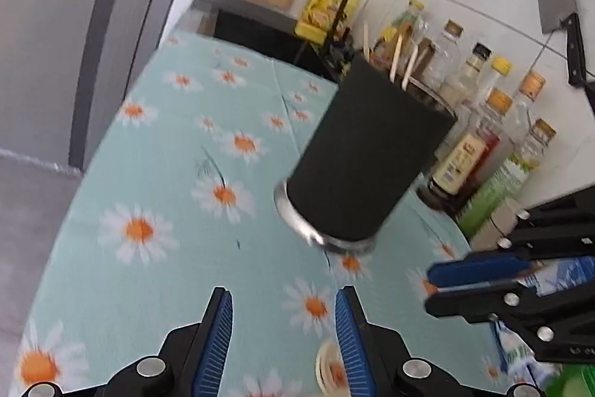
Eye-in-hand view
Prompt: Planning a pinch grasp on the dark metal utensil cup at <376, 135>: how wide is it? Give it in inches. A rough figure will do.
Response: 4 in

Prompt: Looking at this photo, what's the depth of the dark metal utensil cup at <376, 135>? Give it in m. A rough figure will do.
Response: 0.29 m

